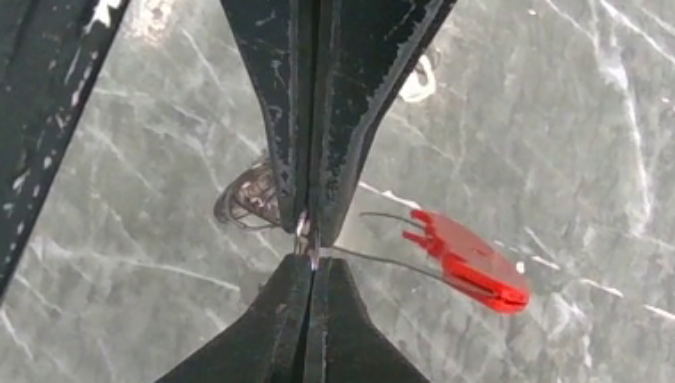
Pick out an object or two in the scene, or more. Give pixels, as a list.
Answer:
- red clip (471, 259)

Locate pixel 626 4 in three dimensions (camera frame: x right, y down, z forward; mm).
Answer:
(162, -105, 430)

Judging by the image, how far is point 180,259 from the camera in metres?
0.425

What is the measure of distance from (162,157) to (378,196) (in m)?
0.120

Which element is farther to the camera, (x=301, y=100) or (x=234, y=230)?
(x=234, y=230)

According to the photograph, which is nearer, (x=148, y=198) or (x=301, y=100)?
(x=301, y=100)

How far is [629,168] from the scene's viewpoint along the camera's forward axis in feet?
1.424

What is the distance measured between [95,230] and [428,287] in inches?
7.30

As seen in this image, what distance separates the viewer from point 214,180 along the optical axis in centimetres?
42.4

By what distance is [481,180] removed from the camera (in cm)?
43.0

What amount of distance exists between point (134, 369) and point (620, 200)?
28.7cm

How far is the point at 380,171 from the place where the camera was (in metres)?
0.427

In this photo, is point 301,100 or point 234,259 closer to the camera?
point 301,100

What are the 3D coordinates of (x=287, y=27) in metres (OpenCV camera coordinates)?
(-0.008, -0.026, 0.121)

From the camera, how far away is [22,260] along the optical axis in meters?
0.421

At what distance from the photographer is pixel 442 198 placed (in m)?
0.430

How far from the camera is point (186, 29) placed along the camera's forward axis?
42.0 centimetres

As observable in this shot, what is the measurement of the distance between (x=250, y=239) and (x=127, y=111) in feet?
0.316
